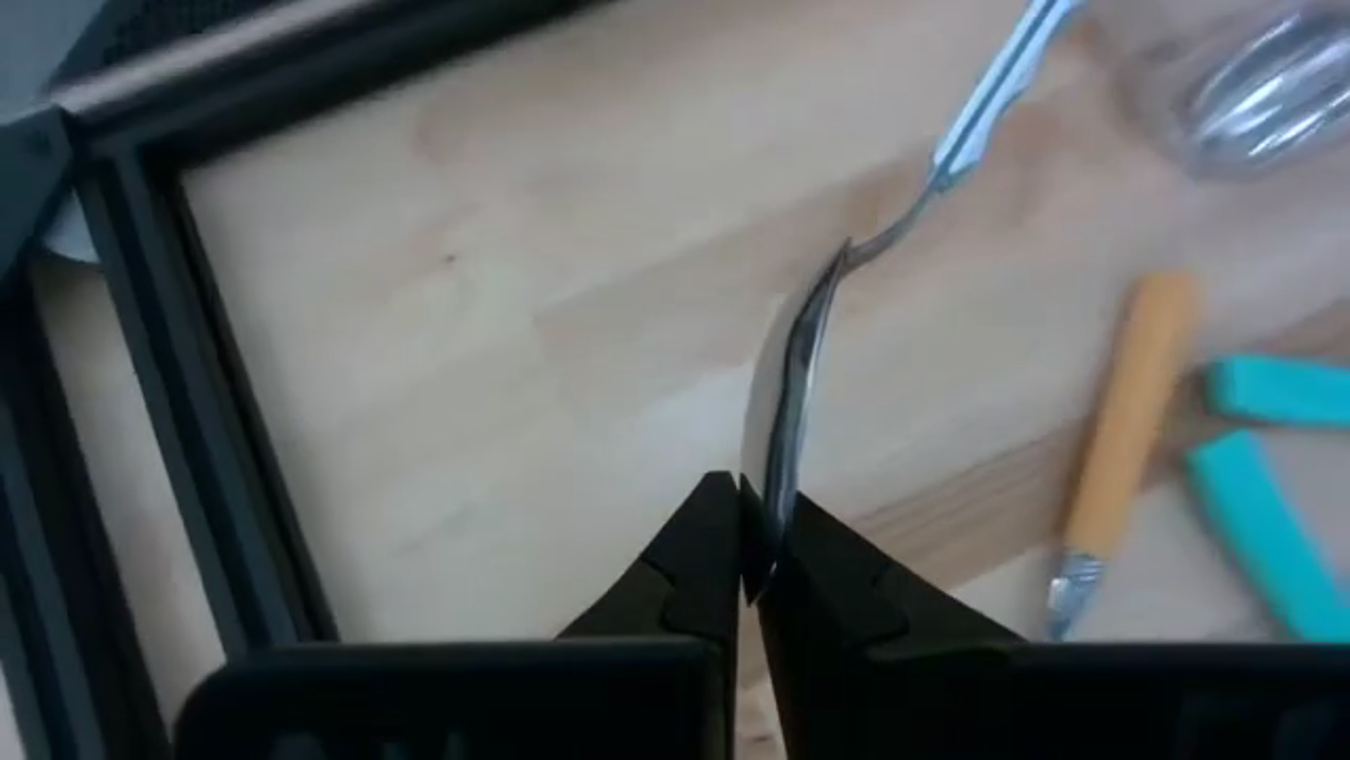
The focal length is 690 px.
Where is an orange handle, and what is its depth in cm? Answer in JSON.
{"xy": [1150, 349], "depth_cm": 21.7}
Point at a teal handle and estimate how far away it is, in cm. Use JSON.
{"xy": [1249, 509], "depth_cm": 19.8}
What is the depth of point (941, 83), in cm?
23.7
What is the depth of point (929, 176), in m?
0.230
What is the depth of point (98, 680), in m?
0.187
